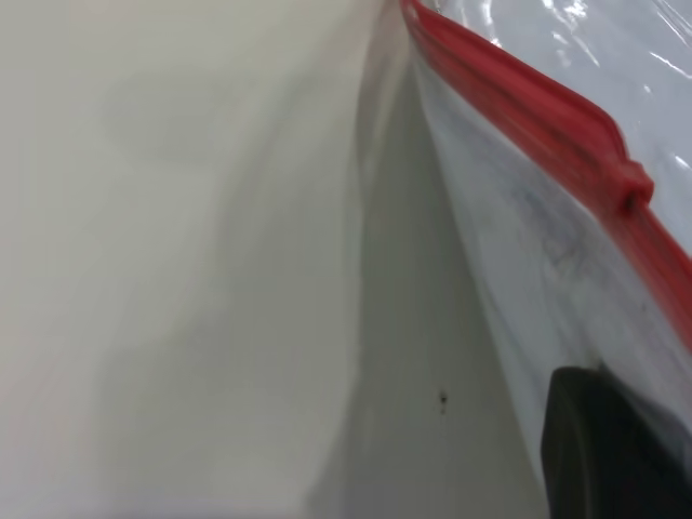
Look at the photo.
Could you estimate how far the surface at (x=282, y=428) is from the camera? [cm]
approx. 20.3 cm
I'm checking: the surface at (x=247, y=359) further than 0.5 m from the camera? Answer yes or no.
no
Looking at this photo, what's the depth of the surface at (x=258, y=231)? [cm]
approx. 22.6 cm
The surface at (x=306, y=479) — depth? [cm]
approx. 20.1 cm
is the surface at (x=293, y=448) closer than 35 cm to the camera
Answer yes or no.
yes
